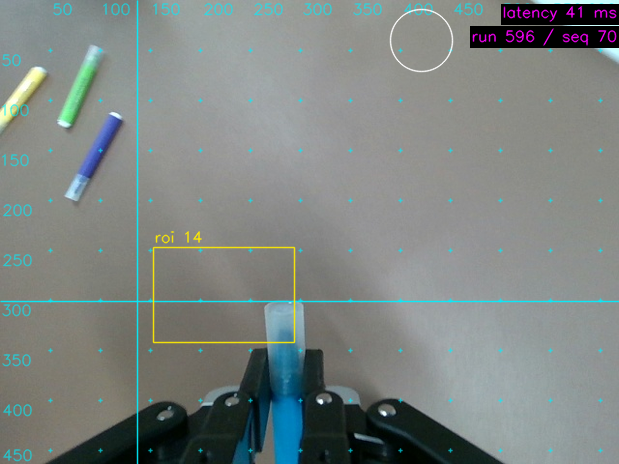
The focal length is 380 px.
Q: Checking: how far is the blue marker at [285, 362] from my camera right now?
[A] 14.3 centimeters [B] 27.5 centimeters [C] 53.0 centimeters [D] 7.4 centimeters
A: A
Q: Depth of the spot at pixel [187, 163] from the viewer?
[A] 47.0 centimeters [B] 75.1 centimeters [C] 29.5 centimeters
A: A
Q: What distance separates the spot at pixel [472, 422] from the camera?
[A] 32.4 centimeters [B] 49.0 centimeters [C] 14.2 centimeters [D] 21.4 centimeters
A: A
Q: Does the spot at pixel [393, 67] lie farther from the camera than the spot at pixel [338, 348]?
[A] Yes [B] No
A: A
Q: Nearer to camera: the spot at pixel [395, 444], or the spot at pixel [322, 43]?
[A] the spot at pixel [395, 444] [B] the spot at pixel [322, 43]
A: A
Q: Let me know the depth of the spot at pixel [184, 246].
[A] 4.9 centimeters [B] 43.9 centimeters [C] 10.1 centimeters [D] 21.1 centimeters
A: B
